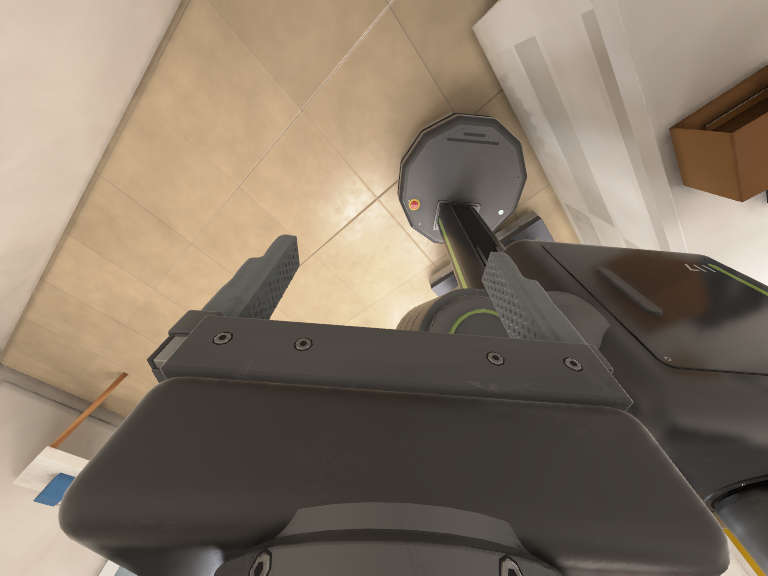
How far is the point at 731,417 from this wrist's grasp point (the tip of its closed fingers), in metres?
0.232

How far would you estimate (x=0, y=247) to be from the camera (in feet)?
4.183

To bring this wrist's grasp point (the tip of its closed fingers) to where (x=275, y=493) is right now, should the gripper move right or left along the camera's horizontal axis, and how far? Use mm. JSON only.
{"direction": "left", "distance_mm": 23}

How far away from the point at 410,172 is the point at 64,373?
10.776ft

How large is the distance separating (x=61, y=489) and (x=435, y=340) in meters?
3.084

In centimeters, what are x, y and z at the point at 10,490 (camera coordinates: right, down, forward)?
(-275.1, 149.1, 202.1)

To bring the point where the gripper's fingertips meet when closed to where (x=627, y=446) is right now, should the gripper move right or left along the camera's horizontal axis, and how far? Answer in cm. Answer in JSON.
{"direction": "right", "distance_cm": 4.3}

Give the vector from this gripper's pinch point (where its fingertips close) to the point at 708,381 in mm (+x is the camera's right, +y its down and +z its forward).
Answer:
(209, 79, 18)

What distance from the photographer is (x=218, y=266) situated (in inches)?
66.00

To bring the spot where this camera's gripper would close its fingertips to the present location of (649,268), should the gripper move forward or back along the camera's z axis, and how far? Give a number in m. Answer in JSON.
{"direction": "forward", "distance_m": 0.150}

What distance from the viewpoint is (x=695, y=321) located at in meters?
0.233

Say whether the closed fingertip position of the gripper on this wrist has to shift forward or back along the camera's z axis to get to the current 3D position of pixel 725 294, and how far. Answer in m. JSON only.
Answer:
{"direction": "forward", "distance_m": 0.113}

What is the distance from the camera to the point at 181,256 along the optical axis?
5.396 feet

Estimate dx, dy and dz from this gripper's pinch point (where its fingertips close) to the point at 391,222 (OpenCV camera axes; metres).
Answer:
(0.035, -0.337, 1.323)

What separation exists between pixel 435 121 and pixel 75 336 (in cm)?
289.5

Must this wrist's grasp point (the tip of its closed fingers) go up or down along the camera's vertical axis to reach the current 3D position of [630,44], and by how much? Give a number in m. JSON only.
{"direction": "up", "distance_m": 0.335}

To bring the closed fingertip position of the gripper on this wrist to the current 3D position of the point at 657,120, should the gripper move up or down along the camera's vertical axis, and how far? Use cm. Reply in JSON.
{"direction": "up", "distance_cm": 25.6}

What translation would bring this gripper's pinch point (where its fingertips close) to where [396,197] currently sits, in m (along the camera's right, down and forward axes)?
(0.059, -0.447, 1.247)

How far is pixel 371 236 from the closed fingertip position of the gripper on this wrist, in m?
1.401

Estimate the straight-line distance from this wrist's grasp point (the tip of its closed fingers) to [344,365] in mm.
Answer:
104
